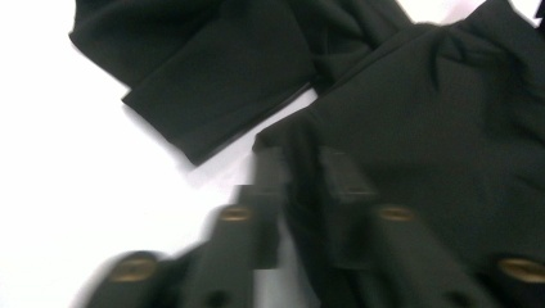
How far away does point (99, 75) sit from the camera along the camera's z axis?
116 mm

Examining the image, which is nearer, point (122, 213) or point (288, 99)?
point (122, 213)

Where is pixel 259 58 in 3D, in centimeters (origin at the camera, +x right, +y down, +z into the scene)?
(-0.6, -4.4, 12.9)

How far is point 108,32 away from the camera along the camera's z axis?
0.393 feet

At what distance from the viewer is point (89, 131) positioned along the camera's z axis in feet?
0.35

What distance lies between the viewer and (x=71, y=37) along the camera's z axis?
0.383 ft

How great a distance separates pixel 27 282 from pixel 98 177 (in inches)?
1.43

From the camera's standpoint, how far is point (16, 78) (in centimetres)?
10.5

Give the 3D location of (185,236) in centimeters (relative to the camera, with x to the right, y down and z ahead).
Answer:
(-3.2, 3.1, 10.3)

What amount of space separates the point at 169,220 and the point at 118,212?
17 millimetres

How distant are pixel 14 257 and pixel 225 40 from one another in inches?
4.19

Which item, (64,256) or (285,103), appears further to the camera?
(285,103)

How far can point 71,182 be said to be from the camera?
0.319 feet

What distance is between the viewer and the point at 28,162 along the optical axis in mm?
95

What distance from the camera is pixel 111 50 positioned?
120 millimetres

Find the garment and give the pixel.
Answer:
(411, 148)

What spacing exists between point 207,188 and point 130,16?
0.08 metres
